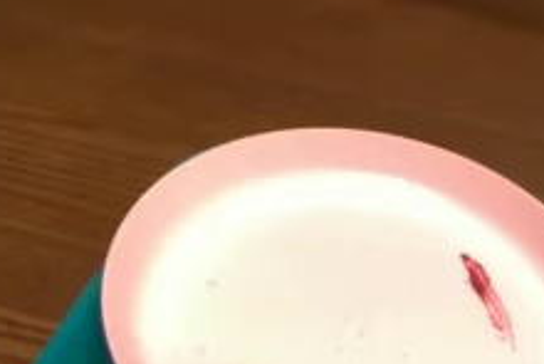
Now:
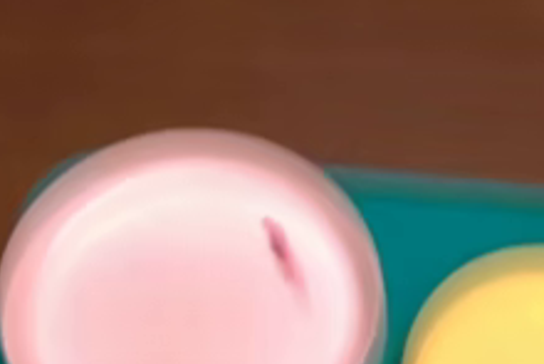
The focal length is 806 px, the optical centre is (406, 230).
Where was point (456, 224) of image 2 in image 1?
out of view
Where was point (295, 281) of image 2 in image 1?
[501, 332]
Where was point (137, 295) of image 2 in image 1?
[286, 304]
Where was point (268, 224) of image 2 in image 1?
[467, 261]
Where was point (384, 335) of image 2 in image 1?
out of view
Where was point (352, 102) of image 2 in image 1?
out of view
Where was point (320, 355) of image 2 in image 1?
out of view
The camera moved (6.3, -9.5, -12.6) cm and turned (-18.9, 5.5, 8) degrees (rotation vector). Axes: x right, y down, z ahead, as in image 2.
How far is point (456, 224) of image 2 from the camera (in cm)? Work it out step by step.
Match in image 1: out of view, so can't triangulate
Depth ≈ 48.4 cm
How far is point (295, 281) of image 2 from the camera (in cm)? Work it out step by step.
Match in image 1: (501, 332)
Lens distortion: small
Without the rotation = (501, 332) rotated by (18.9, -5.5, -8) degrees = (418, 55)
Disparity in y = 55 - 281 = -226 px
Pixels from centre = 55 - 230 = -175 px
Depth = (focal length · move down - pixels from centre · move ahead) / disparity = (806 · (-9.5) - (-175) · (-12.6)) / (-226) = (-7657 - 2205) / (-226) = -9862 / (-226) = 43.6 cm
